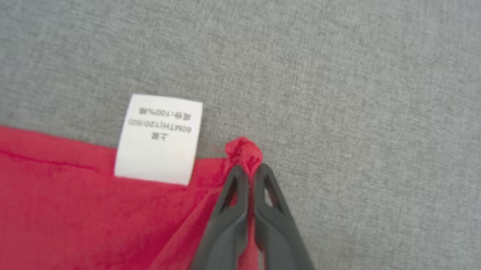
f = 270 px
**Question:** Is the care label less broad than 1 cm?
a. Yes b. No
**Answer:** b.

**Question:** Relative to the garment at (41, 246), is the care label on the left or the right in the image?
a. left b. right
**Answer:** b.

**Question:** Given that the grey cushion at (395, 63) won't move, must the garment at (41, 246) go left or right to reach it?
a. right b. left
**Answer:** a.

**Question:** The grey cushion at (395, 63) is fixed in place. Closer to the camera or farther from it: which way does the garment at (41, 246) have to go to reach it?
a. closer b. farther
**Answer:** b.

**Question:** In the picture, does the path from the care label to the garment at (41, 246) go down or up?
a. down b. up
**Answer:** a.

**Question:** In the image, does the grey cushion at (395, 63) appear up or down from the garment at (41, 246)?
a. down b. up
**Answer:** b.

